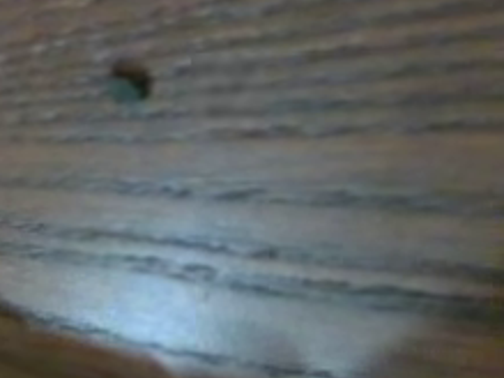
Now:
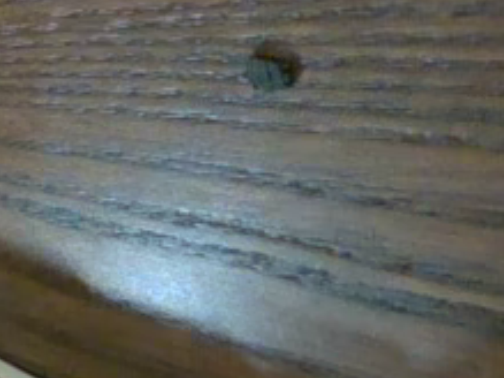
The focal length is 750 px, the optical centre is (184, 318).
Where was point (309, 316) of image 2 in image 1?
[205, 311]
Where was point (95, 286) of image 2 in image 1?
[26, 307]
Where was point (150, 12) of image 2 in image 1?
[21, 45]
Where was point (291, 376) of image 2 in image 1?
[200, 369]
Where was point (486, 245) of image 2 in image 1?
[332, 223]
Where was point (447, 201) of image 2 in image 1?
[293, 187]
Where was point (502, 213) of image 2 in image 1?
[339, 192]
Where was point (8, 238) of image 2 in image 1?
out of view
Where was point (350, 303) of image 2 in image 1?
[234, 292]
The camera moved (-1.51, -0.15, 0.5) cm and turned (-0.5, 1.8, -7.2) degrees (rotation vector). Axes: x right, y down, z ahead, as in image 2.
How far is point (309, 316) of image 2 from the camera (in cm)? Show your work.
Same point in image 1: (205, 311)
Lens distortion: small
Without the rotation = (205, 311) rotated by (0.5, -1.8, 7.2) degrees = (183, 306)
Disparity in x = 183 - 309 = -126 px
Pixels from centre = 183 - 184 = -1 px
Depth = (focal length * move right - pixels from centre * move ahead) / disparity = (750 * (-1.51) - (-1) * 0.5) / (-126) = (-1132.5 - (-0.5)) / (-126) = -1132 / (-126) = 9.0 cm
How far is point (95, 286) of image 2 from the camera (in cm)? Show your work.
Same point in image 1: (26, 307)
Lens distortion: small
Without the rotation = (26, 307) rotated by (0.5, -1.8, 7.2) degrees = (4, 279)
Disparity in x = 4 - 95 = -91 px
Pixels from centre = 4 - 184 = -180 px
Depth = (focal length * move right - pixels from centre * move ahead) / disparity = (750 * (-1.51) - (-180) * 0.5) / (-91) = (-1132.5 - (-90)) / (-91) = -1042.5 / (-91) = 11.5 cm
